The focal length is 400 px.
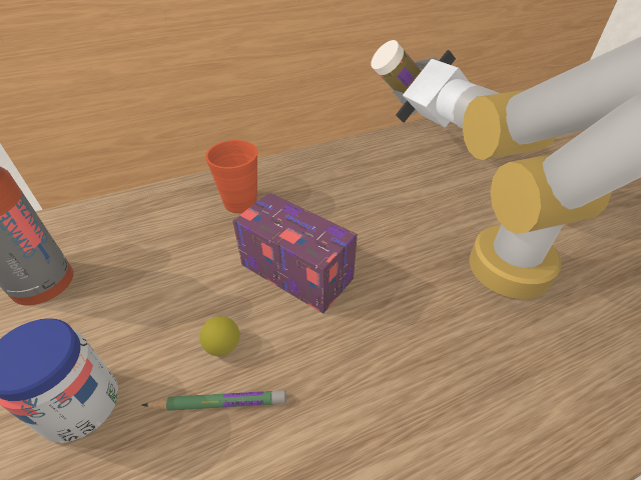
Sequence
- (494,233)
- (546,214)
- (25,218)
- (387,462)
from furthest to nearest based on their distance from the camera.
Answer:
(494,233), (25,218), (546,214), (387,462)

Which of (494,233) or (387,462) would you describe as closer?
(387,462)

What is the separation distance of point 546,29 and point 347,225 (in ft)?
2.815

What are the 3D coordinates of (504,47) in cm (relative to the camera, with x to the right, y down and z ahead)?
(45.1, -47.3, 99.1)

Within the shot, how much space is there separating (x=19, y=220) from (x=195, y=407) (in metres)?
0.259

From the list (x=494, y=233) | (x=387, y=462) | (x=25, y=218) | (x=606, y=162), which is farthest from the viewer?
(x=494, y=233)

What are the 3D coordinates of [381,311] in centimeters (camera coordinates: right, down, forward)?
(6.9, 8.1, 45.8)

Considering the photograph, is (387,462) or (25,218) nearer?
(387,462)

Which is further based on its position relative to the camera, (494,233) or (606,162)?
(494,233)

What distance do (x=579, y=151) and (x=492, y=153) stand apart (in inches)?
5.25

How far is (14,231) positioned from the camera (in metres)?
0.405

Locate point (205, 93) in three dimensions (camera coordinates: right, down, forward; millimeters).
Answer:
(-217, -278, 767)

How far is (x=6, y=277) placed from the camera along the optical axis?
16.91 inches

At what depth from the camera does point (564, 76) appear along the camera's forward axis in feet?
1.199

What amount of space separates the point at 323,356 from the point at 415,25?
74.7 centimetres

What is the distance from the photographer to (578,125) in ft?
1.207

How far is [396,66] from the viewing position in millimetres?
615

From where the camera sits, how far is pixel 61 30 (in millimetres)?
615

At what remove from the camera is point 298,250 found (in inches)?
16.51

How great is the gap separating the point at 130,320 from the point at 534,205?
43.6 cm

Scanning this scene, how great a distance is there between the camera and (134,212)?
580 millimetres

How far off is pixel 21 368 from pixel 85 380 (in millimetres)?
46

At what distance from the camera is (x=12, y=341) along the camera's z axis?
0.321 meters
